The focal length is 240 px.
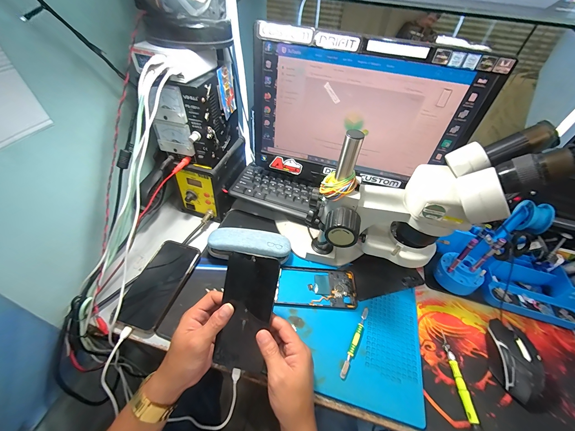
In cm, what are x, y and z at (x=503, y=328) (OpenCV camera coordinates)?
(36.2, 18.9, 40.9)

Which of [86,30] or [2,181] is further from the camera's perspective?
[86,30]

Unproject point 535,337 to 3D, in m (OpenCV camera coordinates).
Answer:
(0.427, 0.211, 0.419)

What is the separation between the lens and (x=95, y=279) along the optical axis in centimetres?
37.2

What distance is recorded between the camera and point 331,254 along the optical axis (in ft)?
1.567

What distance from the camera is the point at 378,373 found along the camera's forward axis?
37.2 centimetres

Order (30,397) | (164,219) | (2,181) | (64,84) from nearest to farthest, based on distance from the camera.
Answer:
1. (2,181)
2. (64,84)
3. (30,397)
4. (164,219)

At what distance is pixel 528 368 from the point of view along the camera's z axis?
35.7 centimetres

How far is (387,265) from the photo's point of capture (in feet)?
1.639

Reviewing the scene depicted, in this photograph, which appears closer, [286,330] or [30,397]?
[286,330]

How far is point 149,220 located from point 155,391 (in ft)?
1.114

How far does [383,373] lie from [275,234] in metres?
0.290

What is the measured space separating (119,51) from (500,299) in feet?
2.537

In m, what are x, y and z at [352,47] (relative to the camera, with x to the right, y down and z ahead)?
(0.096, -0.250, 0.362)

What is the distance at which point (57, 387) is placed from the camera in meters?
0.408

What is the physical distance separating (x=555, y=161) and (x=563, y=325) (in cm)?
36.7

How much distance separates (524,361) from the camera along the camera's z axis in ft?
1.183

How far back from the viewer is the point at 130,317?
0.404 m

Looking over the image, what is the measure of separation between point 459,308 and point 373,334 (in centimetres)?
18.5

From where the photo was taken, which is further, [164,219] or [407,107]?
[164,219]

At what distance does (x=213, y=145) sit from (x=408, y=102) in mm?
335

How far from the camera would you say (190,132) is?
41.4cm

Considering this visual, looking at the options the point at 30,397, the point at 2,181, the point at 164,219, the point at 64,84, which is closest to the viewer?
the point at 2,181
